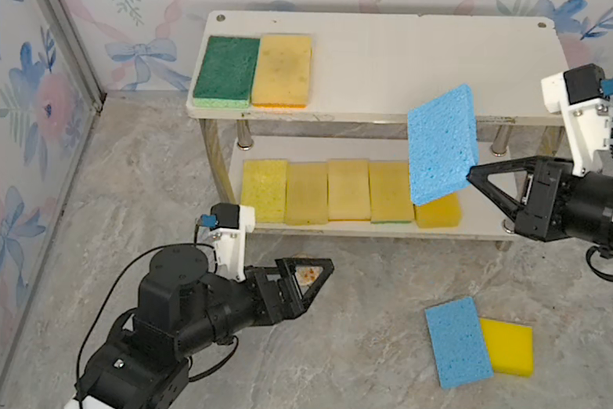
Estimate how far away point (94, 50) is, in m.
1.174
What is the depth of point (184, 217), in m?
1.042
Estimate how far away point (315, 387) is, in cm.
85.7
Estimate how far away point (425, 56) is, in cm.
79.6
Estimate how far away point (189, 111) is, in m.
0.740
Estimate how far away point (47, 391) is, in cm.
85.5
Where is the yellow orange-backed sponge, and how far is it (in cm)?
(348, 193), 97.5 cm
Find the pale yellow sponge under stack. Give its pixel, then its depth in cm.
(283, 79), 74.0 cm
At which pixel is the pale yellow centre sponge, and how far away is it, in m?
(307, 182), 0.991 m
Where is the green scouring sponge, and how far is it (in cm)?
(227, 68), 74.9 cm
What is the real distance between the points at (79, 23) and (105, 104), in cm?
18.1
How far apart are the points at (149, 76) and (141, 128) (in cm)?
12.8
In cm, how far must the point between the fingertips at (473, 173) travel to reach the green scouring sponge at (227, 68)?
35.6
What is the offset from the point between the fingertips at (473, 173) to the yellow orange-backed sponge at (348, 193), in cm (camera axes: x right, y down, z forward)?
-11.4, 4.6, 41.5
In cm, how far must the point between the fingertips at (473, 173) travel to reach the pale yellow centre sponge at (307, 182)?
47.1
